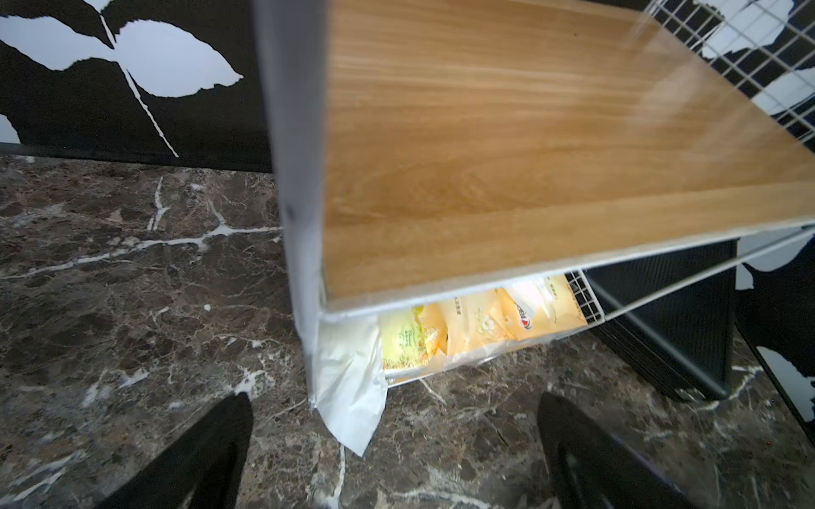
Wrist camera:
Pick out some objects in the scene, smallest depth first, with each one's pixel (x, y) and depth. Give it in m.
- yellow food packet: [403, 343], 0.240 m
- yellow food packet: [472, 320], 0.267 m
- yellow food packet: [545, 306], 0.295 m

